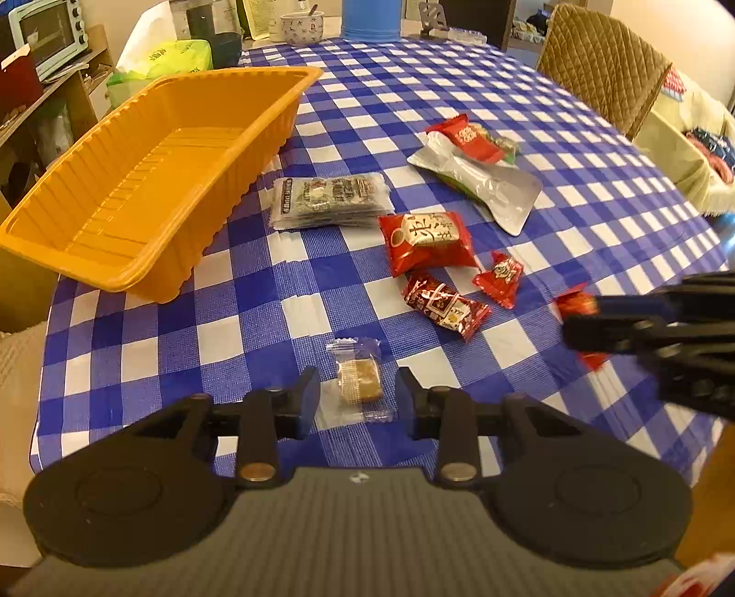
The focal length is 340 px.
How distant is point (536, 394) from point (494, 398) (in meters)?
0.028

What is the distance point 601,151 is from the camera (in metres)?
0.355

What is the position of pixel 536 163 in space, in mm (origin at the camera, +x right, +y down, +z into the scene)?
(188, -135, 311)

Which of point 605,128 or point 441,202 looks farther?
point 605,128

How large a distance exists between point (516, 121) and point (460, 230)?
27.7 centimetres

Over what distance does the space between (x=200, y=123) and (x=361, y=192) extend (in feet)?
0.778

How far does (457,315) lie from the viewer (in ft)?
0.606

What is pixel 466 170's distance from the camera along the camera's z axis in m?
0.256

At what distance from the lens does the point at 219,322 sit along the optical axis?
0.195 metres

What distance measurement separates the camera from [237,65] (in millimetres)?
464

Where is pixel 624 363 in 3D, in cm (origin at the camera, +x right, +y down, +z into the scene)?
(18.3, 5.0, 18.1)

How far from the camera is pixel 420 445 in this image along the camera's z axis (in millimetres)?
156

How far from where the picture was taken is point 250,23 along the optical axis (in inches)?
22.61

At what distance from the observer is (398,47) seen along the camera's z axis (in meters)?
0.542

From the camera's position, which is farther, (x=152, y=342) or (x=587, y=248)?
(x=587, y=248)

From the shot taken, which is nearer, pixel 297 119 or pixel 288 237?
pixel 288 237

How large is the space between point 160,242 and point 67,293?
0.155 meters

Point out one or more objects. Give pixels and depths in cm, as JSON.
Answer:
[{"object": "orange tray", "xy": [151, 184], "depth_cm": 27.4}]
